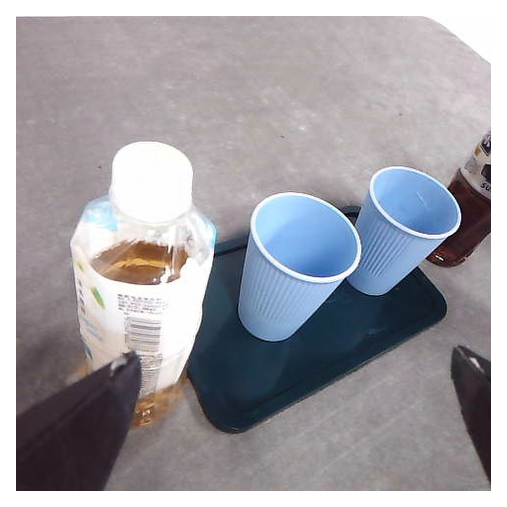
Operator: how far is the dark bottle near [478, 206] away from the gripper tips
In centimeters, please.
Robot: The gap is 36.5 cm.
